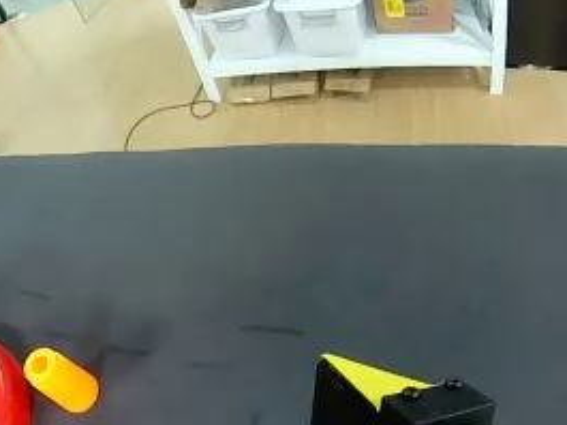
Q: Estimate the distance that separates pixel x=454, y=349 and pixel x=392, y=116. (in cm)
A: 131.6 cm
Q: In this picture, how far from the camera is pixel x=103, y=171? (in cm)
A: 45.2 cm
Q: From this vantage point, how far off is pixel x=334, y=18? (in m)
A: 1.339 m
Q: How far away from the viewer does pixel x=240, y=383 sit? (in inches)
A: 11.1 in
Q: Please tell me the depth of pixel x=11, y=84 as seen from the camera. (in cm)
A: 241.9 cm
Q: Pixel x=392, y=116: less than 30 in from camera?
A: No
